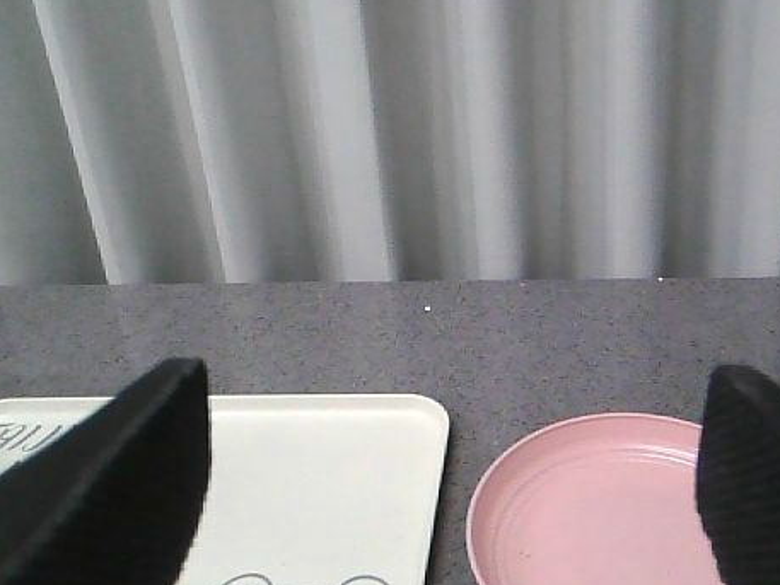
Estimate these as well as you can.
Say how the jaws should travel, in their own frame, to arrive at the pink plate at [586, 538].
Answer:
Right by 76 millimetres / down by 288 millimetres / forward by 297 millimetres
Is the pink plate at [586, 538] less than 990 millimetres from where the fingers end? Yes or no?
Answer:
Yes
